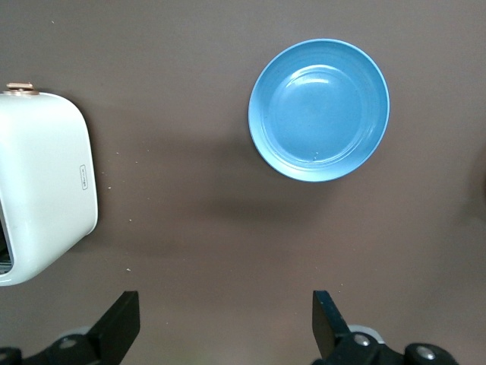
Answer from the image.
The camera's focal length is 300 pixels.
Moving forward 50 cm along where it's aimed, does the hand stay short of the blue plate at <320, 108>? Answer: no
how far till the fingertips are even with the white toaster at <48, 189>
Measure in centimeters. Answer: 20 cm
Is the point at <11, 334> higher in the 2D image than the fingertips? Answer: no
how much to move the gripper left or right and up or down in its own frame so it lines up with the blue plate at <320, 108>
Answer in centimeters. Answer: right: 12 cm / up: 15 cm
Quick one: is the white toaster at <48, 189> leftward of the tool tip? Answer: yes
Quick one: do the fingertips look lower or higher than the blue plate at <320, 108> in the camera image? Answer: lower
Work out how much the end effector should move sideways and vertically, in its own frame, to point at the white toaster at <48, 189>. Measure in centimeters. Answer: left: 23 cm / up: 4 cm
